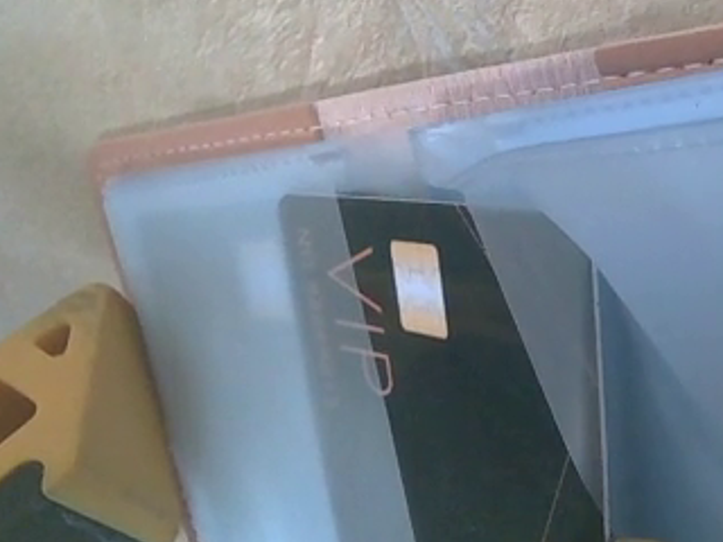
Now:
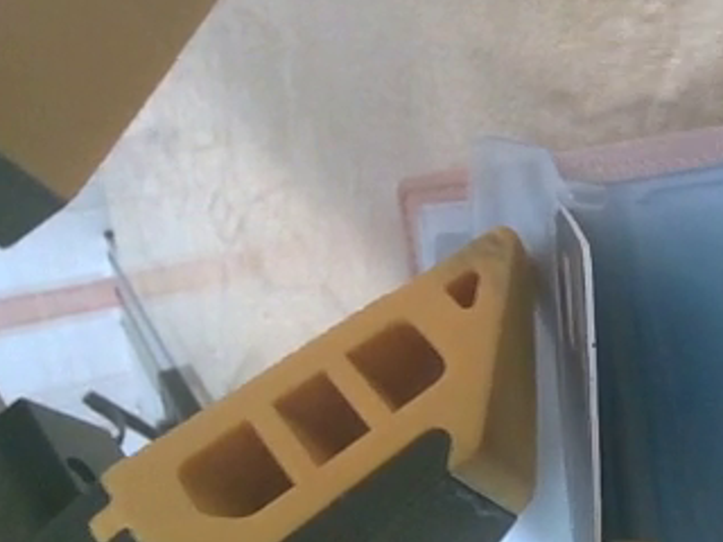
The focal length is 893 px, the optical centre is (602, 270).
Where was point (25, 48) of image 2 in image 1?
out of view
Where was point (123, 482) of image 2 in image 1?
out of view
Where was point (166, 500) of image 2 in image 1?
out of view
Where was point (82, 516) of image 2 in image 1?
out of view
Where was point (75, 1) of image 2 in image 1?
out of view
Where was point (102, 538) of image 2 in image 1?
out of view
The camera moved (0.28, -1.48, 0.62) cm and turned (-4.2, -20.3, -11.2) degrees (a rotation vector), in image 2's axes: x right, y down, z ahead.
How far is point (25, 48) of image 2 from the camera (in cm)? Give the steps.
Match in image 1: out of view, so can't triangulate
Depth ~ 16.2 cm
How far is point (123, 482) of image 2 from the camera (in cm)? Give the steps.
Match in image 1: out of view, so can't triangulate
Depth ~ 9.9 cm
